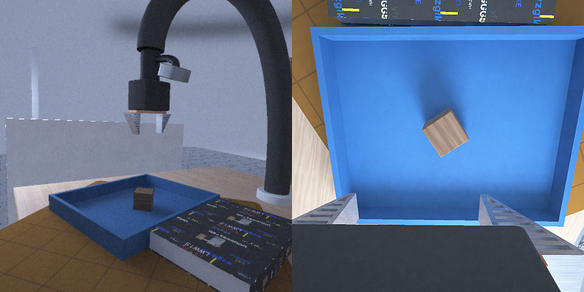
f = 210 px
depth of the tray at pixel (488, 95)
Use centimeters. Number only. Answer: 25.0
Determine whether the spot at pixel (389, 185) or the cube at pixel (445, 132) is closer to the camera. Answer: cube at pixel (445, 132)
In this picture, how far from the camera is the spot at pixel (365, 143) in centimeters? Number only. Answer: 27.0
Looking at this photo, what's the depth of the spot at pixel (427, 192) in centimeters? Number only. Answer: 28.9
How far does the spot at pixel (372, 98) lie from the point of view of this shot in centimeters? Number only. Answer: 25.4
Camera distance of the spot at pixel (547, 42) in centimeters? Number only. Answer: 23.3
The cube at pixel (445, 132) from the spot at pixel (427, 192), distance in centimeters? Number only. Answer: 10.2
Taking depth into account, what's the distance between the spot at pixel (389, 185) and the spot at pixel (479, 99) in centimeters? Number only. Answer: 16.2
